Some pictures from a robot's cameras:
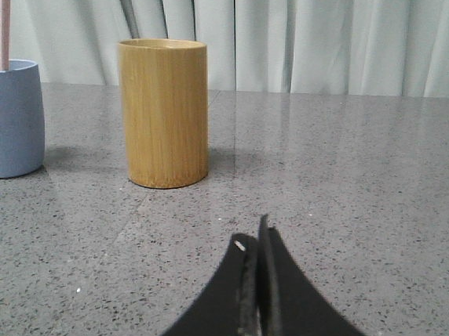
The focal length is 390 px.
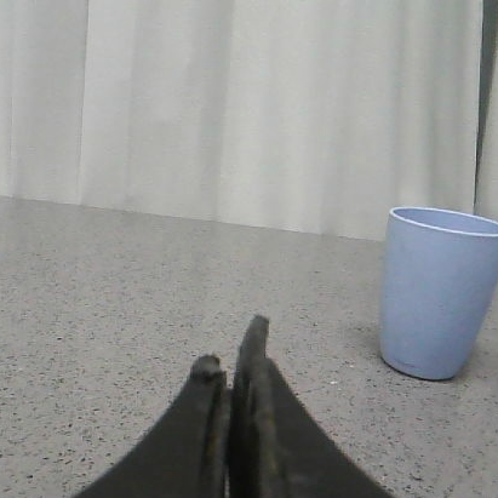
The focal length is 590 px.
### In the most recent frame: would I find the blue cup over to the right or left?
Right.

